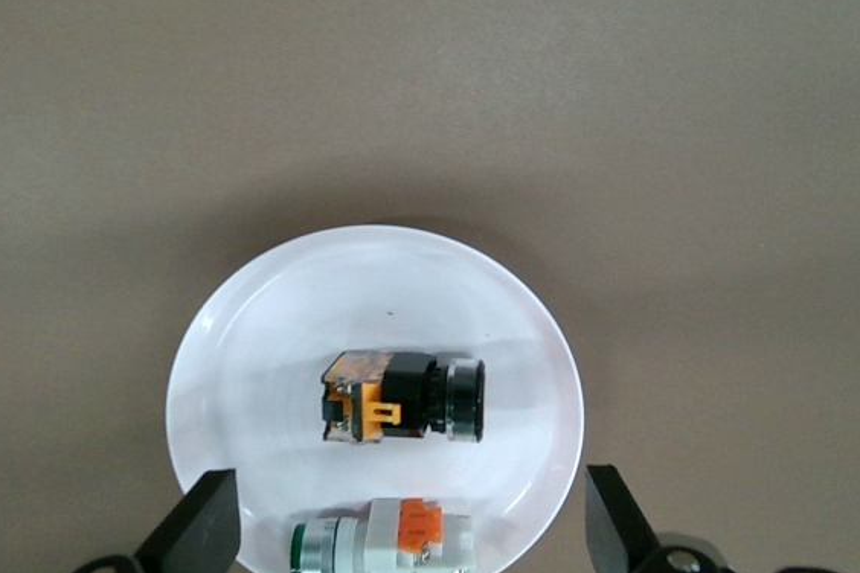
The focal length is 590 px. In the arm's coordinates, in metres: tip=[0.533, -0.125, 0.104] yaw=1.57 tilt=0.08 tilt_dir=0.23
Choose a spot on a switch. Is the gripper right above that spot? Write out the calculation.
Switch: pixel (401, 398)
Where the gripper would land: (418, 367)
Gap right in the image ~ -0.006 m
Gap up in the image ~ -0.009 m
Image right, in the arm's axes = (cos(yaw), sin(yaw)) = (cos(1.57), sin(1.57)) = (0.001, 1.000)
Image up, in the arm's axes = (-sin(yaw), cos(yaw)) = (-1.000, 0.001)
Move = gap right * image right + gap up * image up = -0.006 * (0.001, 1.000) + (-0.009) * (-1.000, 0.001) = (0.009, -0.006) m
Target = tip + move = (0.533, -0.125) + (0.009, -0.006) = (0.542, -0.131) m
Distance to move = sqrt(0.009**2 + (-0.006)**2) = 0.011 m
Lined up (within 0.02 m)? 0.011 < 0.02, so yes
